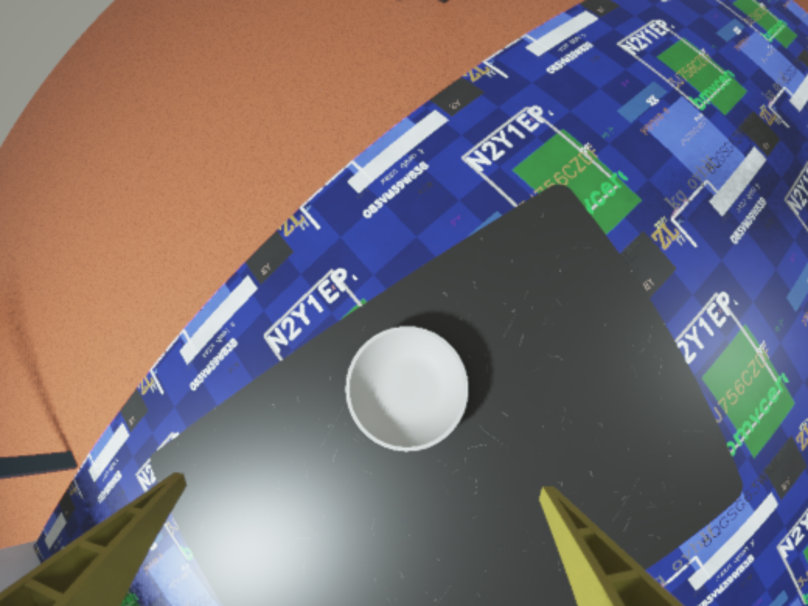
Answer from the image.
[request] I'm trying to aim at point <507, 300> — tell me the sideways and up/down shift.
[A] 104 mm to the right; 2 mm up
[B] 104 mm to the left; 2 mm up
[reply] A
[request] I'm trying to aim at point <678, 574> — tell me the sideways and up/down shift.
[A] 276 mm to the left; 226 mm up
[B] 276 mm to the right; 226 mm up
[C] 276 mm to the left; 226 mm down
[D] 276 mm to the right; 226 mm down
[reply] D
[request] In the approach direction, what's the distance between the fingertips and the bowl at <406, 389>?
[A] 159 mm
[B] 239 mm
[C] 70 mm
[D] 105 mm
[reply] B
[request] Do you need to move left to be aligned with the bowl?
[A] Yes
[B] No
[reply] B
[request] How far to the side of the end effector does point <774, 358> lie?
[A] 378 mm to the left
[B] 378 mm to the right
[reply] B
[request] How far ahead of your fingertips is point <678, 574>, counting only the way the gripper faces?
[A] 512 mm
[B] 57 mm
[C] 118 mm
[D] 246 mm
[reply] C
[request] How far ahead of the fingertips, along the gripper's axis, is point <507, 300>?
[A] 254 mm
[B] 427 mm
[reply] A
